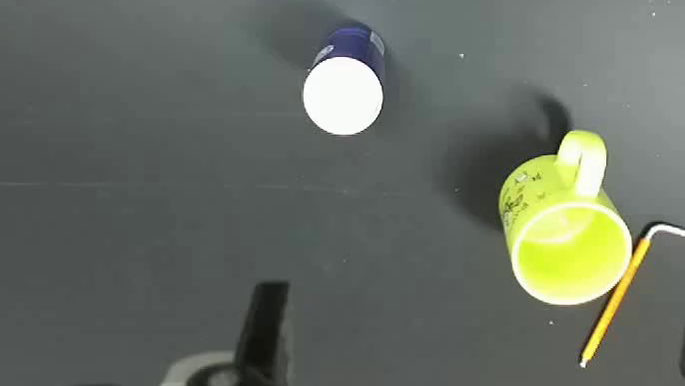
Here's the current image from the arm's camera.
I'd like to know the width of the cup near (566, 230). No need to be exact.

3 in.

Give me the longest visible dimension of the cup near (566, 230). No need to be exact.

5 in.

